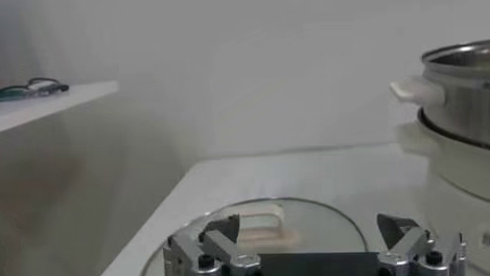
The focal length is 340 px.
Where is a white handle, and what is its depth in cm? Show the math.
Position in the image: (419, 92)
Edges: (392, 91), (444, 91)
Size in the image = 444 − 392 = 52 px
Real size ≈ 5.3 cm
Distance = focal length × real size / size in the image = 340 × 5.3 / 52 = 34.7 cm
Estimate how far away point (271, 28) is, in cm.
69.1
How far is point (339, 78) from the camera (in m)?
0.716
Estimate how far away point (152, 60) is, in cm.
72.5
